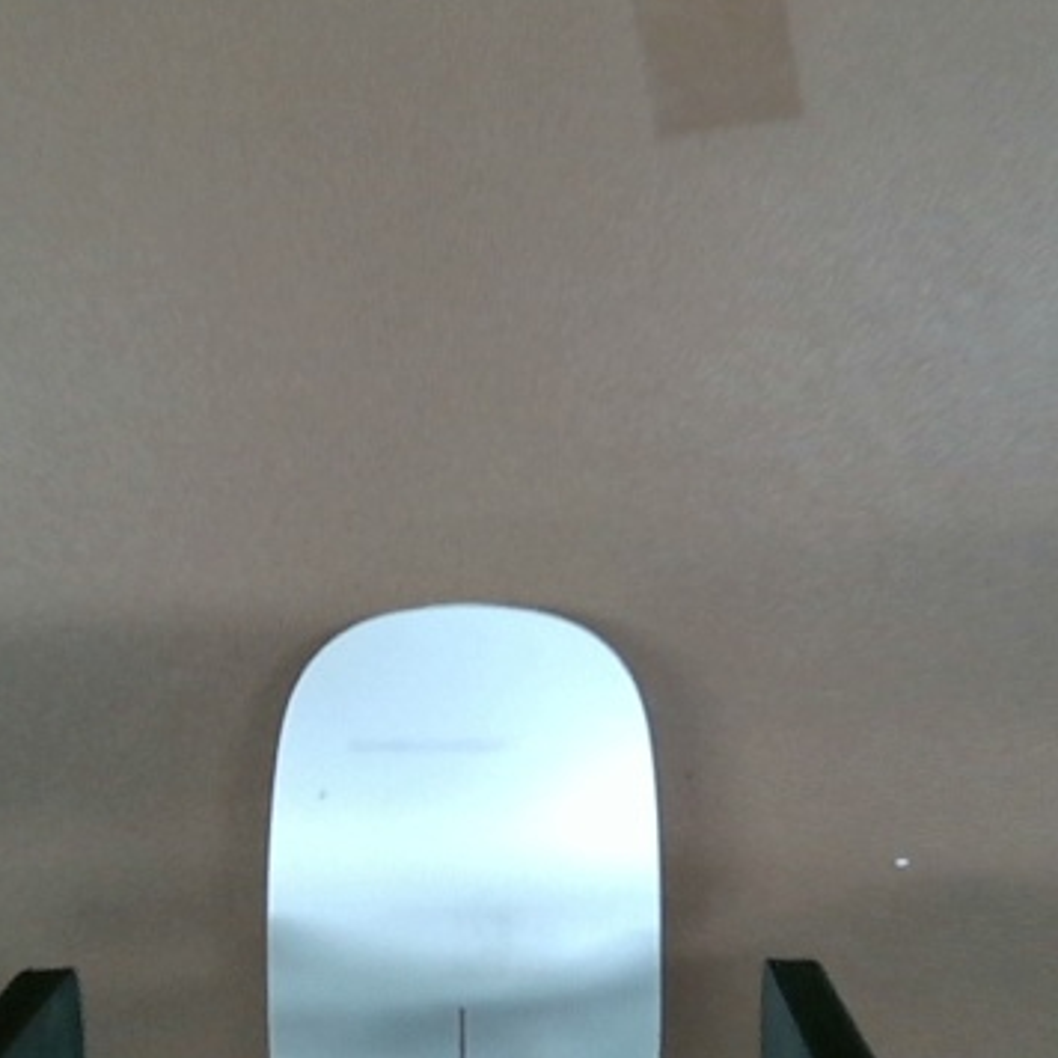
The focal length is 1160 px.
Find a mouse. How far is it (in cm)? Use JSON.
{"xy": [468, 836], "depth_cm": 17.2}
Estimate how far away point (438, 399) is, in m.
0.19
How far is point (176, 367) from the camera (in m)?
0.19
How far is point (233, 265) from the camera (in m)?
0.18
